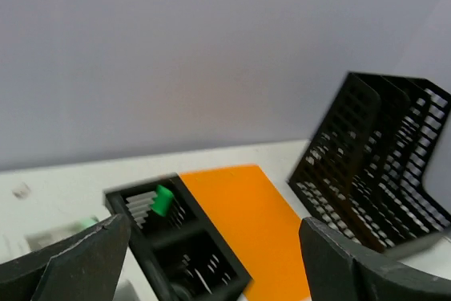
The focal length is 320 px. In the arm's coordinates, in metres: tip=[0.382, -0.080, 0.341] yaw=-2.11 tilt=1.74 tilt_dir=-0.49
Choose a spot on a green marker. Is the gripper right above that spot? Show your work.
Green marker: at (164, 197)
Spot straight below the gripper: below the picture
Error right in the picture ≈ -0.029 m
Error up in the picture ≈ 0.211 m
Picture right, in the arm's axes = (cos(yaw), sin(yaw)) = (cos(-2.11), sin(-2.11)) = (-0.513, -0.858)
Picture up, in the arm's axes = (-sin(yaw), cos(yaw)) = (0.858, -0.513)
Move = error right · picture right + error up · picture up = -0.029 · (-0.513, -0.858) + 0.211 · (0.858, -0.513) = (0.196, -0.083) m
Goal = tip + move = (0.382, -0.080) + (0.196, -0.083) = (0.578, -0.163) m
Length of the move = √(0.196² + (-0.083)²) = 0.213 m
Lined up (within 0.02 m)? 0.213 ≥ 0.02, so no
